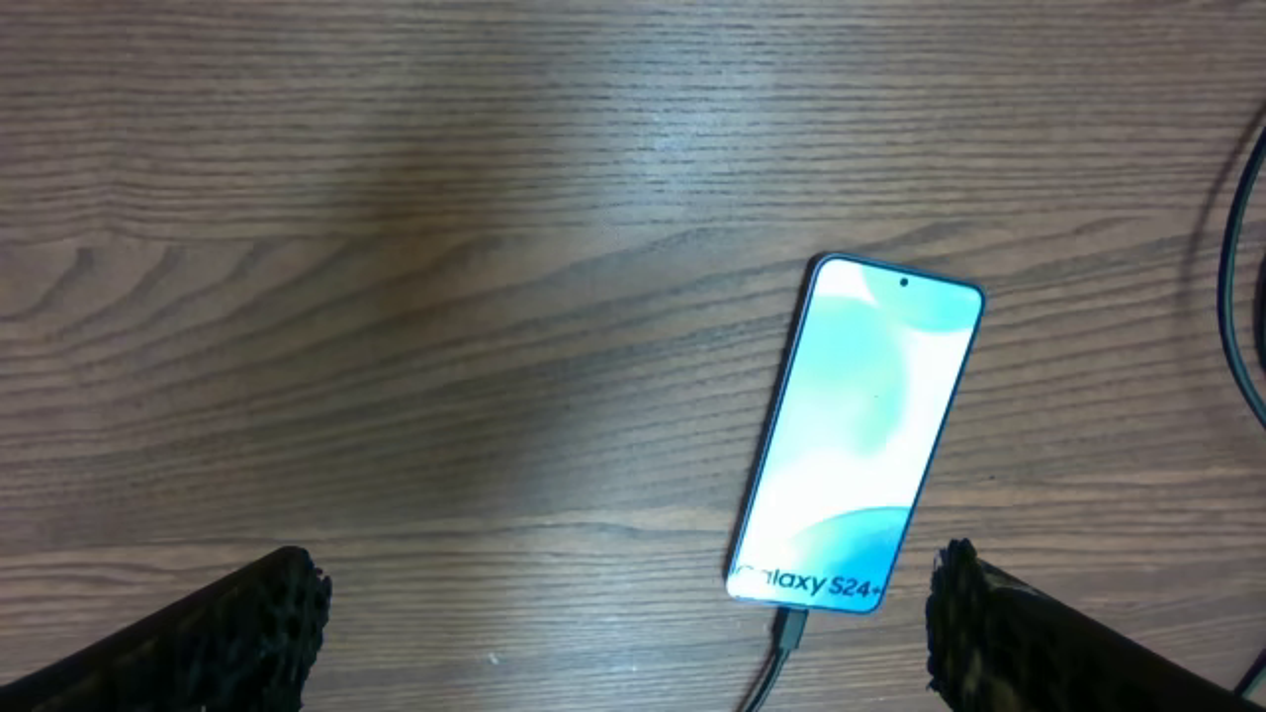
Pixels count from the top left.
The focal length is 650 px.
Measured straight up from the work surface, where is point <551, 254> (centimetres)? It's 0.0 centimeters up.
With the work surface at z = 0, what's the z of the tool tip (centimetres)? The drop is 17.1 centimeters.
